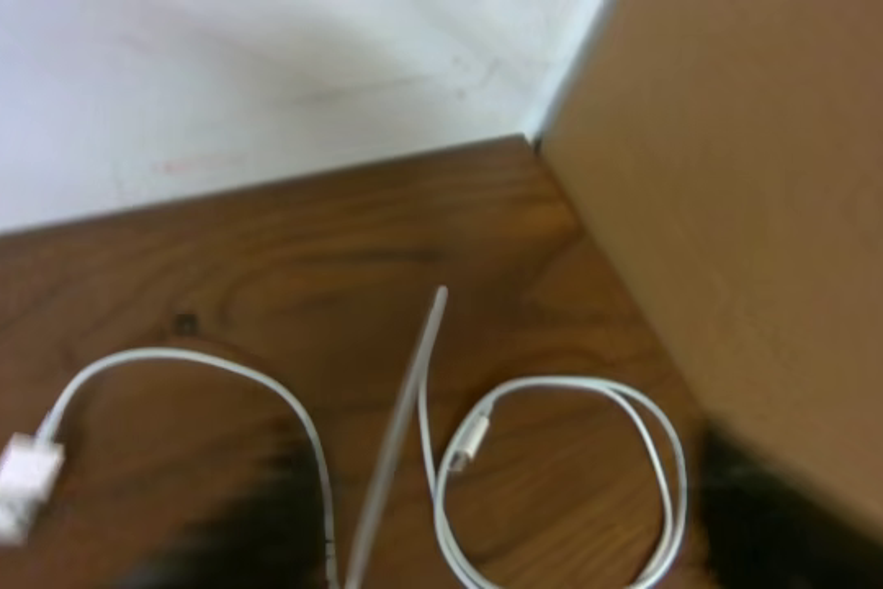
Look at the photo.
* **end effector to the white plug near <25, 473> axial (cm):** 5.7
* **the white plug near <25, 473> left-right offset (cm; positive means right):** -15.1
